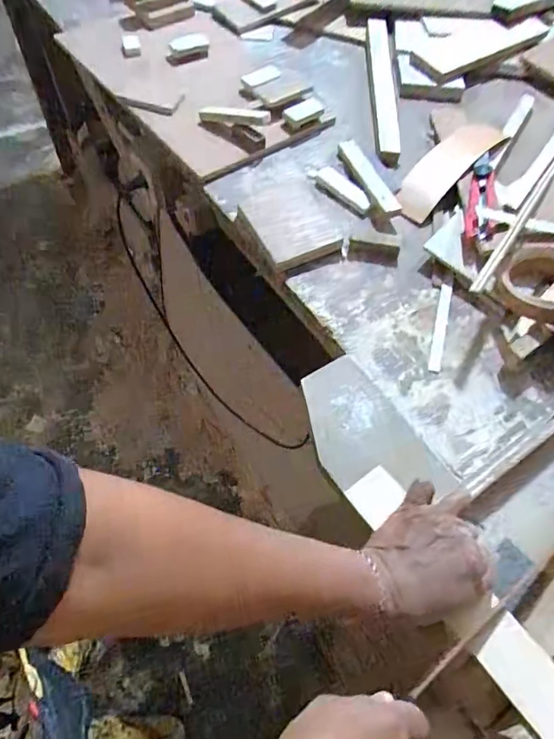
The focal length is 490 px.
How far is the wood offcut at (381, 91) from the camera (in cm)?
76.2
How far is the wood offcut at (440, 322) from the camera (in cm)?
54.9
